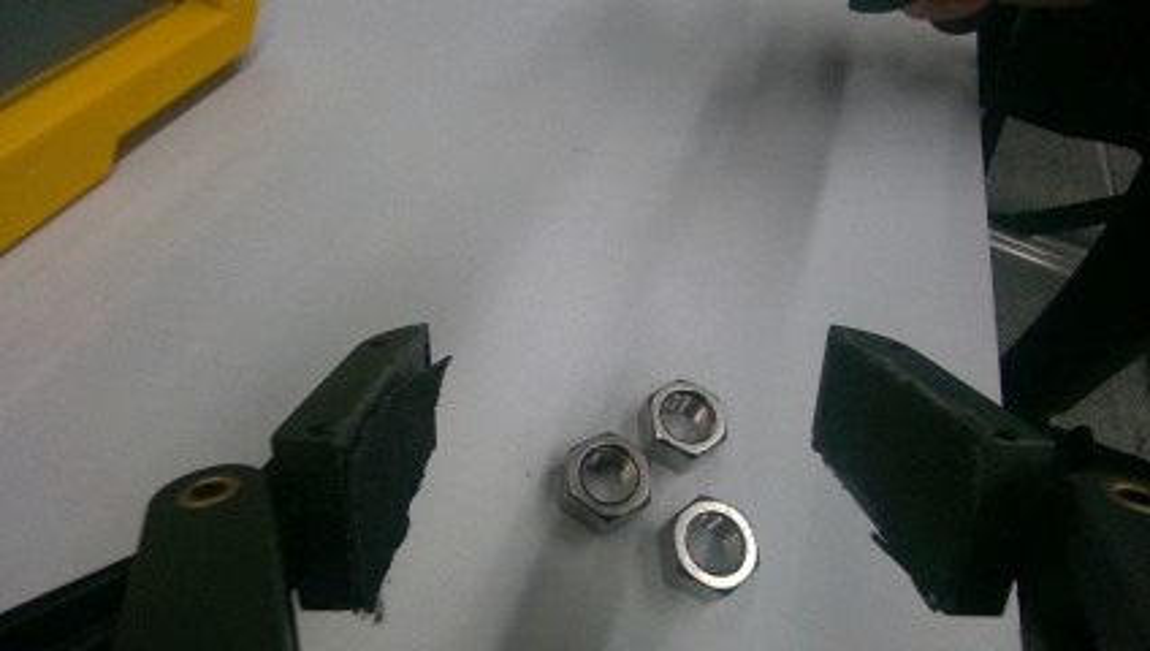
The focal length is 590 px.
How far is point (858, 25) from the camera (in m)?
0.309
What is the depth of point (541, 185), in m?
0.211
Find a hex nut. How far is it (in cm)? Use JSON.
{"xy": [682, 413], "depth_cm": 16.4}
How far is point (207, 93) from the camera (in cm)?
21.0
